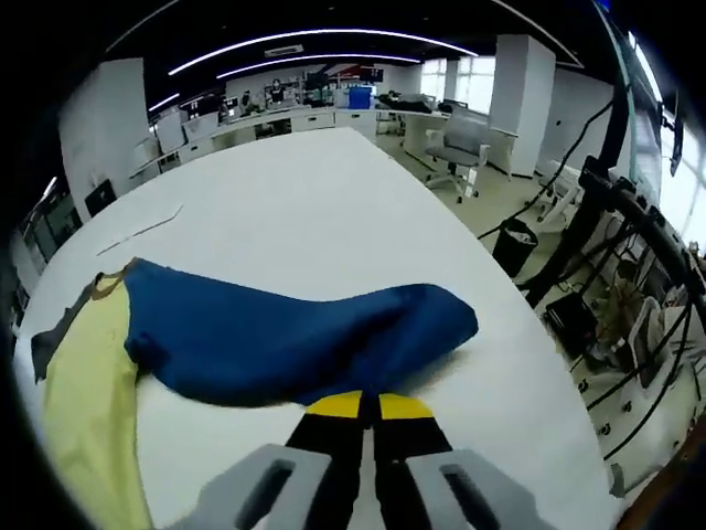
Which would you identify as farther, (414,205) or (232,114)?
(232,114)

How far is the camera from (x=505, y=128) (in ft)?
8.122

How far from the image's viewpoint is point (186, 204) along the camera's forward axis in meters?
0.336

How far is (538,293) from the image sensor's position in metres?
0.393

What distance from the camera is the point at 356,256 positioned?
0.725ft

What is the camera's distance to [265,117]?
1.818m

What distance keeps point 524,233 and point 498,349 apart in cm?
144.9

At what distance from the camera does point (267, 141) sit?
627 mm

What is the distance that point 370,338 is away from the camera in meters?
0.130

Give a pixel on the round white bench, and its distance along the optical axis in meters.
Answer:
(320, 210), 0.286 meters

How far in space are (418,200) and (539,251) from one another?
187.3cm

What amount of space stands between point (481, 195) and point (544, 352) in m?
2.461

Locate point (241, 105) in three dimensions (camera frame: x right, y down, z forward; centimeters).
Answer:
(-263.7, -379.8, 334.4)

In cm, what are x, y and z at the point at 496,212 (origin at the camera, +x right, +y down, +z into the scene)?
(126.0, -67.7, 189.5)

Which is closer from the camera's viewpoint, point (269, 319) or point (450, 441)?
point (450, 441)

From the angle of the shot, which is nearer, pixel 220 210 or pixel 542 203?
pixel 220 210

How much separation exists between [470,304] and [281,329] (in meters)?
0.144

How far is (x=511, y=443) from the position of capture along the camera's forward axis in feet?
0.327
